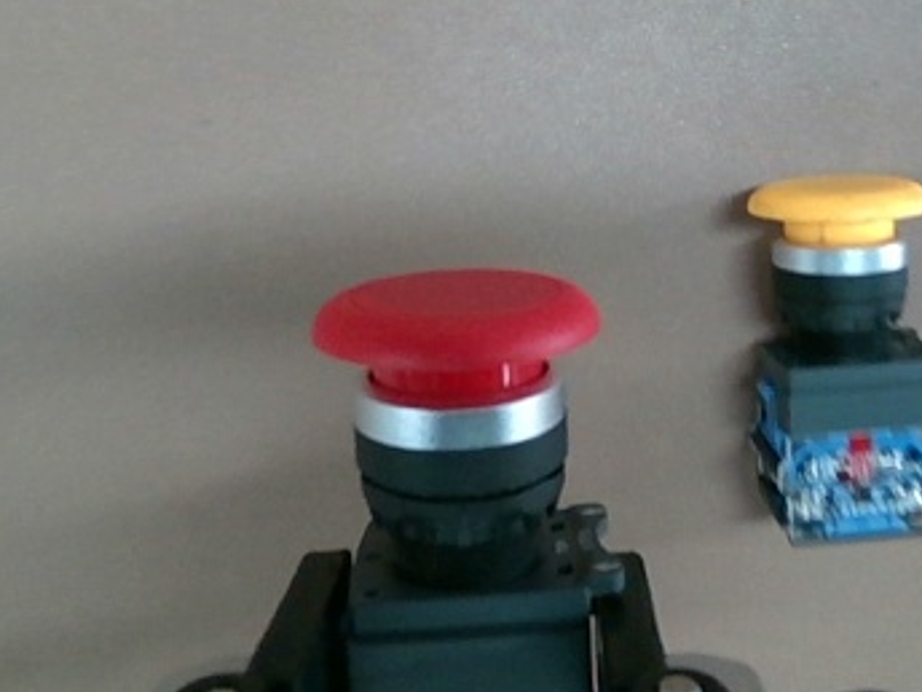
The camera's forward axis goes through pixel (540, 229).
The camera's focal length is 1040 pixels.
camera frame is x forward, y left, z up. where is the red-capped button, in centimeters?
(13.0, 1.2, -1.4)

